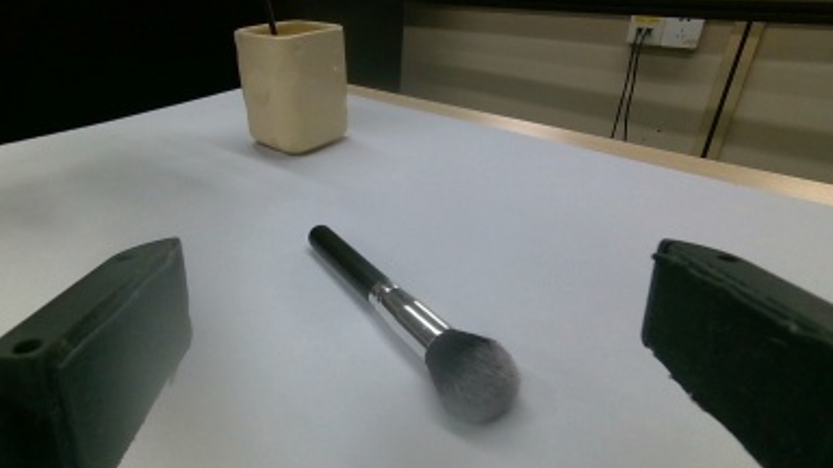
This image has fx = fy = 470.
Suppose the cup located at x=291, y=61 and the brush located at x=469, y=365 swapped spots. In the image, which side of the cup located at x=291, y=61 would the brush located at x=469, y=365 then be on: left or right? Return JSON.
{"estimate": "left"}

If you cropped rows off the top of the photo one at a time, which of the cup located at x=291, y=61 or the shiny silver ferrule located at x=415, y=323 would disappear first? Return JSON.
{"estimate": "the cup"}

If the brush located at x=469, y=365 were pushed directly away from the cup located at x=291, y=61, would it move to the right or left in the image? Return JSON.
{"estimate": "right"}

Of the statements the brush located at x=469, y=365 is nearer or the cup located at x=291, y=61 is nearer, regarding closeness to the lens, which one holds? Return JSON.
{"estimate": "the brush is nearer"}

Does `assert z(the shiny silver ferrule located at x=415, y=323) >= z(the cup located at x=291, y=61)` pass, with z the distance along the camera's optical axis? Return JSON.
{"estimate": "no"}

